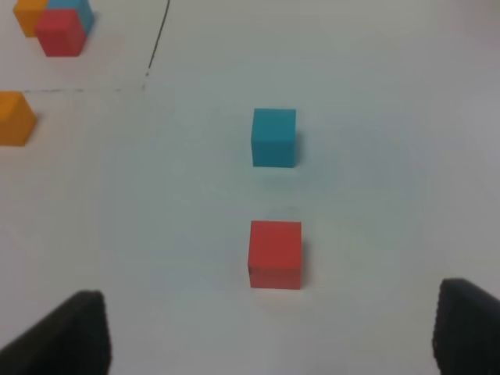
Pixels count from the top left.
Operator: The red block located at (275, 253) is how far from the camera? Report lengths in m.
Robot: Around 0.357m.
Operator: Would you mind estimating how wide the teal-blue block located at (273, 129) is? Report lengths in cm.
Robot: Around 4.0cm.
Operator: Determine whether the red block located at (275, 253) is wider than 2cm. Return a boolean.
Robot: True
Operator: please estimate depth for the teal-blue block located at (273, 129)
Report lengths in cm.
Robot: Around 43.5cm.
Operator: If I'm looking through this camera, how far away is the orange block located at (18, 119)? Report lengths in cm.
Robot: Around 48.1cm.
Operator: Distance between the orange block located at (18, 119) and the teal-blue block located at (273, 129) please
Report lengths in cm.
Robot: Around 26.1cm.
